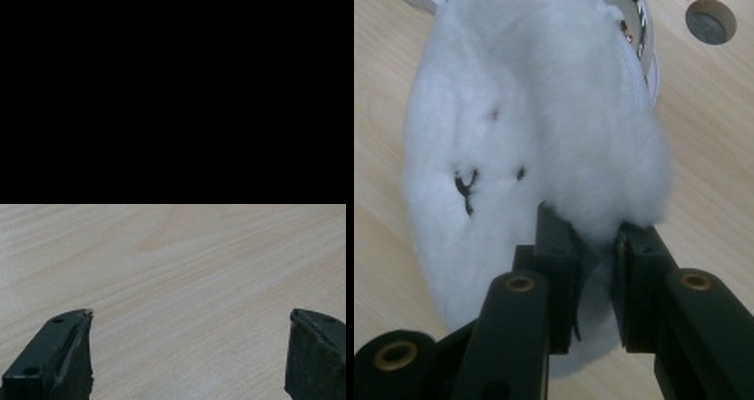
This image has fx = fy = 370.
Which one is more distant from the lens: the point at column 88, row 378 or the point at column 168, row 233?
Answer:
the point at column 168, row 233
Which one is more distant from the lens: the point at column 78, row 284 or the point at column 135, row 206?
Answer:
the point at column 135, row 206
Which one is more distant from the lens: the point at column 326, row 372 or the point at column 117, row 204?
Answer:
the point at column 117, row 204
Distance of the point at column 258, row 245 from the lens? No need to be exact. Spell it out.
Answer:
nineteen centimetres
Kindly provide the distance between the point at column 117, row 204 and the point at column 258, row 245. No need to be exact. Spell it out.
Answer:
eight centimetres
